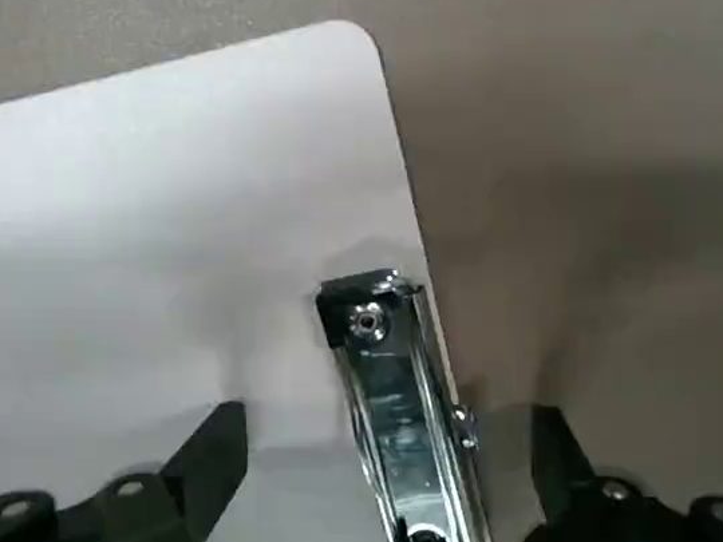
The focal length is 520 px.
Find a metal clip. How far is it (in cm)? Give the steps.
Location: (392, 416)
Opposite edges: (354, 436), (460, 406)
Size in the image = √((460 - 354)² + (436 - 406)²) = 110 px
True size ≈ 3.0 cm
Depth = focal length × true size / size in the image = 520 × 3.0 / 110 = 14.2 cm
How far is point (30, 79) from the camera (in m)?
0.128
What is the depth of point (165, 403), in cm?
14.9
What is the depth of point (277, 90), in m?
0.128
